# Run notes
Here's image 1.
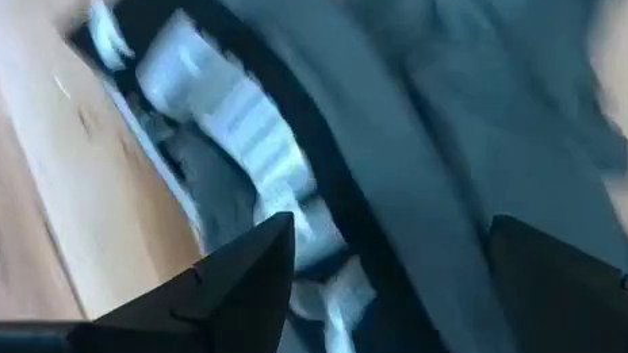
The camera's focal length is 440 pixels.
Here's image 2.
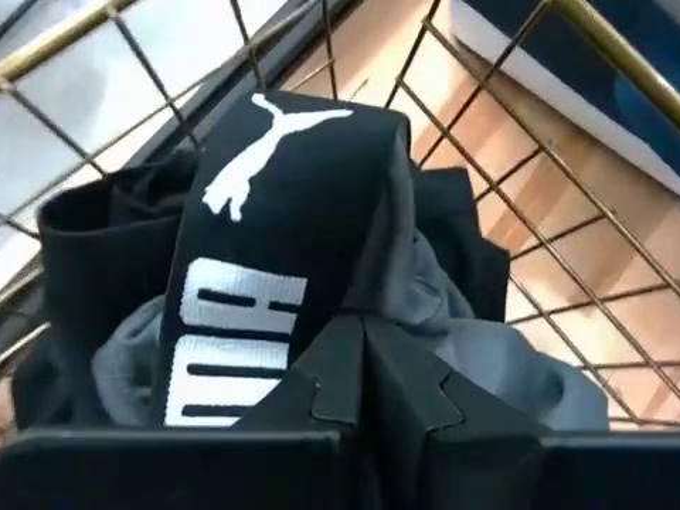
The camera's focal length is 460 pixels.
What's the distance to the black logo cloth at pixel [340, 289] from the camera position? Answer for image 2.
Maybe 4.1 inches.
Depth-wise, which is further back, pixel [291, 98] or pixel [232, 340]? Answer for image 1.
Pixel [291, 98] is further.
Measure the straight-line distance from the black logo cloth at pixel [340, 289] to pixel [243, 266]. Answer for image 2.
About 0.9 inches.
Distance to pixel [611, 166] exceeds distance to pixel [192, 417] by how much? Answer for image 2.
Looks like 5.4 inches.
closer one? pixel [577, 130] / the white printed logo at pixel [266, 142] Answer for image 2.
The white printed logo at pixel [266, 142] sits closer.
